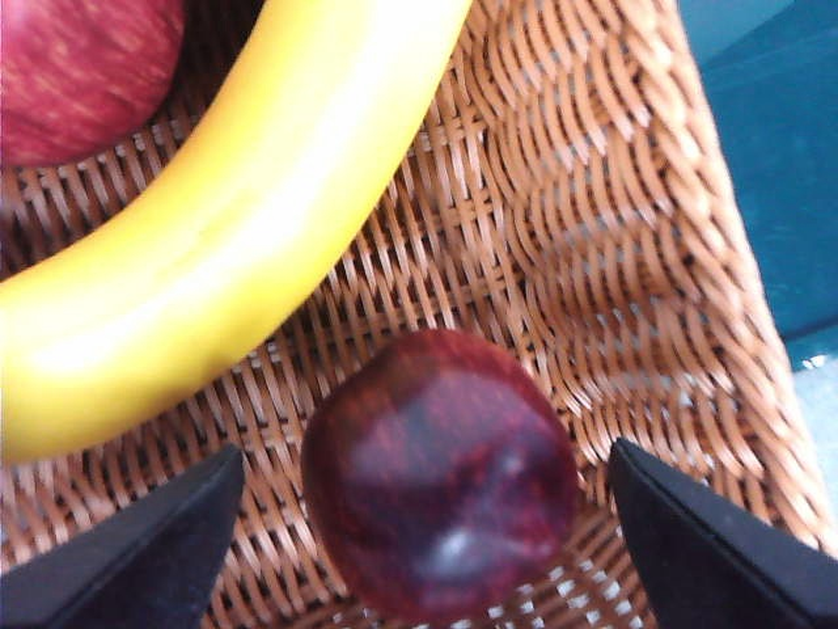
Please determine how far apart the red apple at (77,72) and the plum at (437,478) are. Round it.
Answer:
4 inches
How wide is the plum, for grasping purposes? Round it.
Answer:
2 inches
